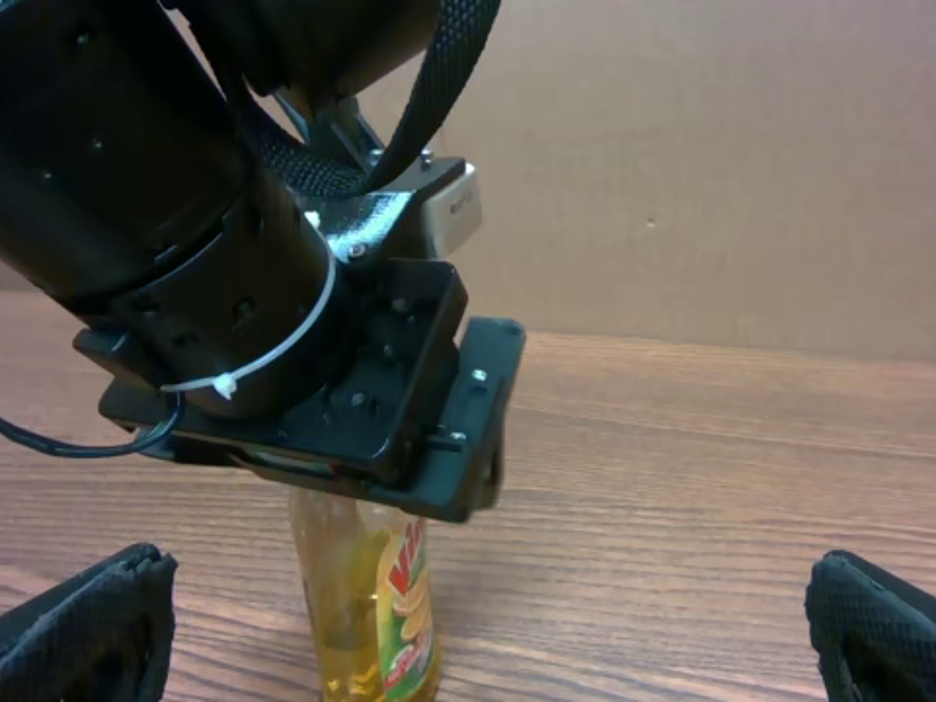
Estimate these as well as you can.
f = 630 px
Must the end effector translate rightward to align with the yellow bottle? Reply YES or NO.

NO

How far forward of the tool tip is the yellow bottle, along the tool axis, in millimetres?

103

